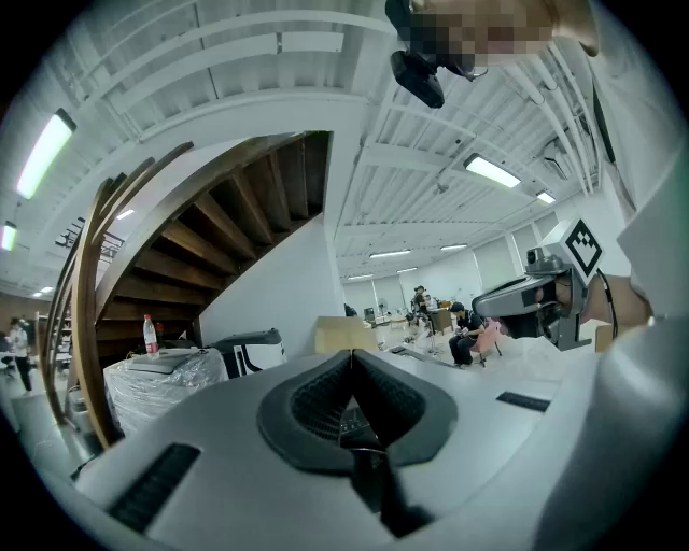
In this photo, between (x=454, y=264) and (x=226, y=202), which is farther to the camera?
(x=454, y=264)

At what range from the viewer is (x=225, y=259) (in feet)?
4.554

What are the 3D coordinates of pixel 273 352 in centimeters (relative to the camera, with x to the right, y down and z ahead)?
(-64.0, 72.2, 129.7)

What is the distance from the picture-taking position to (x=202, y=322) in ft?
5.063

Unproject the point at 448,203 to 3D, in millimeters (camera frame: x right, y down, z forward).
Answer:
(1851, -1230, 2518)

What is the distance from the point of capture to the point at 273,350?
130.3 cm

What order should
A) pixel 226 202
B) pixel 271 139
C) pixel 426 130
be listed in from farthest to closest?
pixel 426 130 → pixel 226 202 → pixel 271 139

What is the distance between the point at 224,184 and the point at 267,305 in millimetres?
1345

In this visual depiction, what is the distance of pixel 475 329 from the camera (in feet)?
6.904

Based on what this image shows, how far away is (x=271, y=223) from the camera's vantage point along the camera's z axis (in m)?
1.644

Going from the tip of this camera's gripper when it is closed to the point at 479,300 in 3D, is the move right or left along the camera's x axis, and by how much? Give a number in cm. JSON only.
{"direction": "right", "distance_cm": 16.1}

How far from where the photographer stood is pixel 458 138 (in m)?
1.136

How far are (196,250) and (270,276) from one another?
36.68 inches

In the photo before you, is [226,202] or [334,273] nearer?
[226,202]

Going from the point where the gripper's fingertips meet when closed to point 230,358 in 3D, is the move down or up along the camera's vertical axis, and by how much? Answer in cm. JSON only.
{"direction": "down", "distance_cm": 68.1}

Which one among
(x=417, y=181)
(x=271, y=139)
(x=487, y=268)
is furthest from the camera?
(x=487, y=268)

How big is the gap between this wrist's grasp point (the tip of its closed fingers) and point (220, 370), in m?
1.084

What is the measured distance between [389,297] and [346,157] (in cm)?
475.2

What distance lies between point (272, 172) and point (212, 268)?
107.1cm

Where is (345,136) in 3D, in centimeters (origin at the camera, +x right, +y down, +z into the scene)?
(-0.4, -94.6, 93.4)

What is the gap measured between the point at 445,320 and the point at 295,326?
4.317 meters

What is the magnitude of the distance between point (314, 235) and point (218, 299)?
1.444 meters

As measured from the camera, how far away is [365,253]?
425.6cm

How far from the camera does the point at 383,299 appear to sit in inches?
206.30

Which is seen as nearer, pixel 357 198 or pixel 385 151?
pixel 385 151

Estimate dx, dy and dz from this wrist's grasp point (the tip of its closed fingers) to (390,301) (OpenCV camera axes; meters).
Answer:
(1.487, 0.950, 5.176)

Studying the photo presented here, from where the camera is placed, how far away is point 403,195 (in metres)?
2.186
